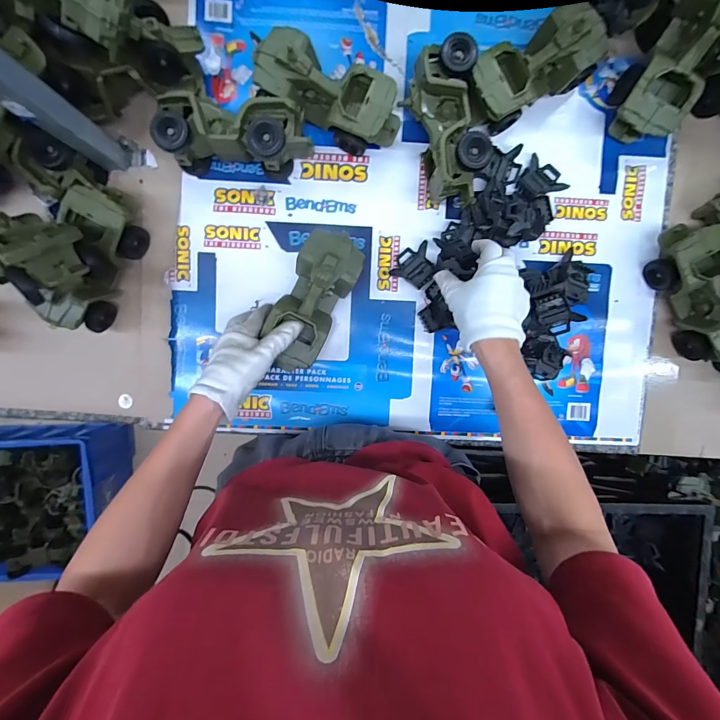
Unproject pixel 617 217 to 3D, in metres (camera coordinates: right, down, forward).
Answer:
(0.373, -0.205, 0.523)

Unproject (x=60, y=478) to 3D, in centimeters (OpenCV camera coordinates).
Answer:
(-87.1, 34.5, 105.2)

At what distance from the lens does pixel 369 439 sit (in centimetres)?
40.6

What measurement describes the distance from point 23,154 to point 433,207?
51.4 centimetres

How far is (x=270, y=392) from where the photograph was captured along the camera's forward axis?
0.538 m

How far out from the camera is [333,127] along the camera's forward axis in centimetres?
46.9

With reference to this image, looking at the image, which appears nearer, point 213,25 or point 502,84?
point 502,84

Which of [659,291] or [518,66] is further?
[659,291]

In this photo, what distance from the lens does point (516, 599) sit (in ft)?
0.643

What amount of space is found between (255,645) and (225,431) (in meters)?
0.398

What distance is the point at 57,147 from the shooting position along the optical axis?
0.433 metres

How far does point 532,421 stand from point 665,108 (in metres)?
0.440

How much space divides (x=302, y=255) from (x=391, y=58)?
313mm

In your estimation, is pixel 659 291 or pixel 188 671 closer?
pixel 188 671

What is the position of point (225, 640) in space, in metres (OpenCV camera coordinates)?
(-0.063, 0.131, 0.169)

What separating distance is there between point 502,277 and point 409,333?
158 mm

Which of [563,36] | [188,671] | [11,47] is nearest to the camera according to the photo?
[188,671]

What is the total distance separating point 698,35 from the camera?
42.4 cm

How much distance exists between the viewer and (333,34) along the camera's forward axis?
0.494 metres

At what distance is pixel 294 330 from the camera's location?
0.443m

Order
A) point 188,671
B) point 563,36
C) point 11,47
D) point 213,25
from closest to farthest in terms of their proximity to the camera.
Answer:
point 188,671 → point 11,47 → point 563,36 → point 213,25

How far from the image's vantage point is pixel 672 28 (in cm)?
44.5

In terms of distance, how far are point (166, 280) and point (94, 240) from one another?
0.092 m
